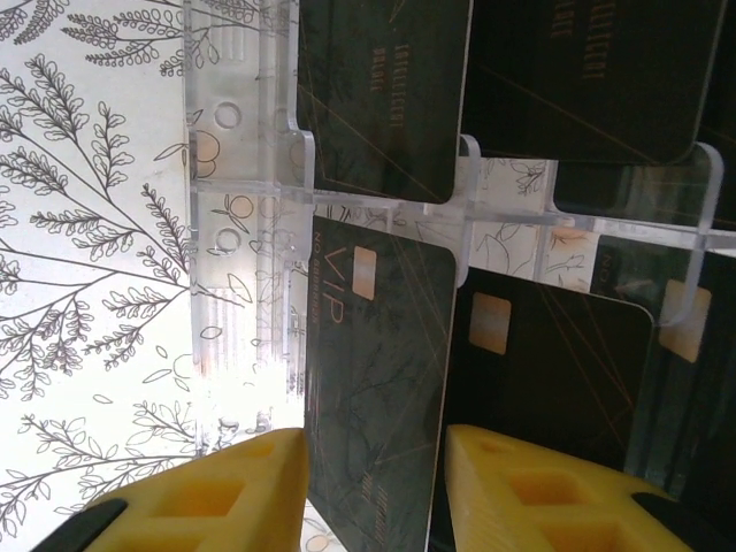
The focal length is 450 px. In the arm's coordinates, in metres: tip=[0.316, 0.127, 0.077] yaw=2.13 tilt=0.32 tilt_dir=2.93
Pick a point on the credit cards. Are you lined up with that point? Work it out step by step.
Credit cards: pixel (380, 93)
Spot straight below the gripper: (374, 439)
Gap right in the picture ≈ 0.003 m
Gap up in the picture ≈ 0.070 m
Picture right, in the arm's axes = (cos(yaw), sin(yaw)) = (cos(2.13), sin(2.13)) = (-0.531, 0.848)
Picture up, in the arm's axes = (-sin(yaw), cos(yaw)) = (-0.848, -0.531)
Move = gap right × picture right + gap up × picture up = 0.003 × (-0.531, 0.848) + 0.070 × (-0.848, -0.531) = (-0.061, -0.035) m
Goal = tip + move = (0.316, 0.127) + (-0.061, -0.035) = (0.255, 0.092) m
Length of the move = √((-0.061)² + (-0.035)²) = 0.070 m
Lined up (within 0.02 m)? 0.070 ≥ 0.02, so no
